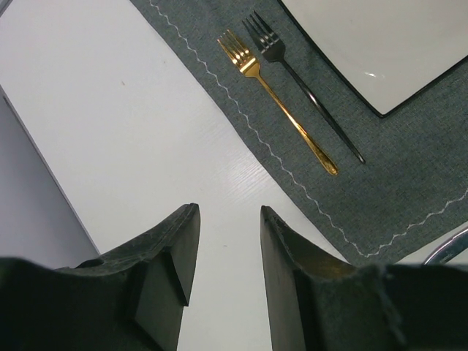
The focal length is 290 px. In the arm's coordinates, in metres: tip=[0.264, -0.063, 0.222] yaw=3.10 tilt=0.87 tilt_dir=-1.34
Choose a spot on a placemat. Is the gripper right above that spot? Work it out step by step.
Placemat: pixel (384, 208)
Where the gripper would land: (287, 180)
Gap right in the picture: about 0.108 m
Gap up in the picture: about -0.028 m
Picture right, in the arm's axes = (cos(yaw), sin(yaw)) = (cos(3.10), sin(3.10)) = (-0.999, 0.042)
Picture up, in the arm's axes = (-sin(yaw), cos(yaw)) = (-0.042, -0.999)
Move = gap right * picture right + gap up * picture up = 0.108 * (-0.999, 0.042) + (-0.028) * (-0.042, -0.999) = (-0.107, 0.033) m
Goal = tip + move = (0.264, -0.063) + (-0.107, 0.033) = (0.157, -0.030) m
Length of the move = sqrt((-0.107)^2 + 0.033^2) = 0.112 m
Lined up (within 0.02 m)? 0.112 >= 0.02, so no
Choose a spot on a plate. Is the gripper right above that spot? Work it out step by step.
Plate: pixel (387, 47)
Where the gripper would land: (287, 180)
Gap right in the picture: about 0.103 m
Gap up in the picture: about 0.143 m
Picture right, in the arm's axes = (cos(yaw), sin(yaw)) = (cos(3.10), sin(3.10)) = (-0.999, 0.042)
Picture up, in the arm's axes = (-sin(yaw), cos(yaw)) = (-0.042, -0.999)
Move = gap right * picture right + gap up * picture up = 0.103 * (-0.999, 0.042) + 0.143 * (-0.042, -0.999) = (-0.109, -0.139) m
Goal = tip + move = (0.264, -0.063) + (-0.109, -0.139) = (0.155, -0.202) m
Length of the move = sqrt((-0.109)^2 + (-0.139)^2) = 0.177 m
Lined up (within 0.02 m)? 0.177 >= 0.02, so no
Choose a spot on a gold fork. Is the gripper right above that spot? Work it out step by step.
Gold fork: pixel (239, 54)
Where the gripper would land: (287, 180)
Gap right in the picture: about -0.060 m
Gap up in the picture: about 0.154 m
Picture right, in the arm's axes = (cos(yaw), sin(yaw)) = (cos(3.10), sin(3.10)) = (-0.999, 0.042)
Picture up, in the arm's axes = (-sin(yaw), cos(yaw)) = (-0.042, -0.999)
Move = gap right * picture right + gap up * picture up = -0.060 * (-0.999, 0.042) + 0.154 * (-0.042, -0.999) = (0.053, -0.156) m
Goal = tip + move = (0.264, -0.063) + (0.053, -0.156) = (0.317, -0.219) m
Length of the move = sqrt(0.053^2 + (-0.156)^2) = 0.165 m
Lined up (within 0.02 m)? 0.165 >= 0.02, so no
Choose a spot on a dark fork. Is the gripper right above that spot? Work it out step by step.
Dark fork: pixel (267, 40)
Where the gripper would land: (287, 180)
Gap right in the picture: about -0.027 m
Gap up in the picture: about 0.167 m
Picture right, in the arm's axes = (cos(yaw), sin(yaw)) = (cos(3.10), sin(3.10)) = (-0.999, 0.042)
Picture up, in the arm's axes = (-sin(yaw), cos(yaw)) = (-0.042, -0.999)
Move = gap right * picture right + gap up * picture up = -0.027 * (-0.999, 0.042) + 0.167 * (-0.042, -0.999) = (0.020, -0.168) m
Goal = tip + move = (0.264, -0.063) + (0.020, -0.168) = (0.284, -0.231) m
Length of the move = sqrt(0.020^2 + (-0.168)^2) = 0.169 m
Lined up (within 0.02 m)? 0.169 >= 0.02, so no
